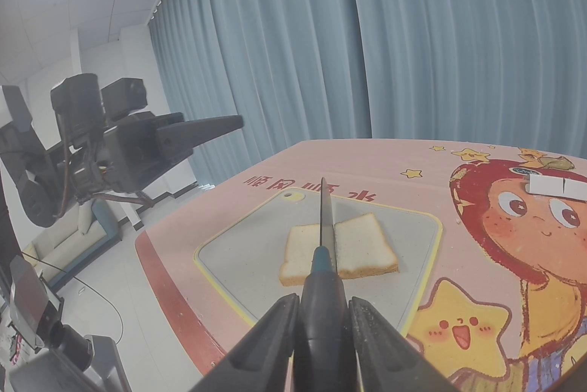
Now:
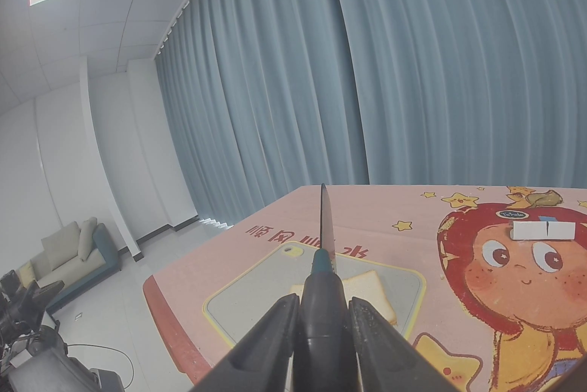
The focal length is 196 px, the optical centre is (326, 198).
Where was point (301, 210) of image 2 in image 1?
[303, 161]
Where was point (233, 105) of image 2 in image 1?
[231, 65]
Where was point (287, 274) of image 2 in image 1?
[287, 217]
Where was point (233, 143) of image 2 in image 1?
[231, 105]
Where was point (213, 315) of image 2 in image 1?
[204, 262]
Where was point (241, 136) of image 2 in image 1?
[239, 97]
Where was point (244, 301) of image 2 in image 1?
[238, 246]
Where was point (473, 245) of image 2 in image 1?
[489, 194]
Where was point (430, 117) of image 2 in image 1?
[438, 78]
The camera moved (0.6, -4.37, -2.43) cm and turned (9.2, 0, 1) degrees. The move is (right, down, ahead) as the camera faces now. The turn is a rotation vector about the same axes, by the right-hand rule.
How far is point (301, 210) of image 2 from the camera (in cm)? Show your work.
Match in image 1: (303, 161)
Lens distortion: small
With the camera's turn undone = (303, 161) rotated by (-9.2, 0, -1) degrees = (303, 193)
Shift in y = 193 − 210 = -17 px
Pixels from centre = 193 − 198 = -5 px
Depth = (focal length × move down − pixels from centre × move ahead) / shift = (196 × (-4.37) − (-5) × (-2.43)) / (-17) = (-856.52 − 12.15) / (-17) = -868.67 / (-17) = 51.1 cm
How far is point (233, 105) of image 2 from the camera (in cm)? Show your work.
Match in image 1: (231, 65)
Lens distortion: too large to triangulate
Depth by eye ≈ 149.6 cm
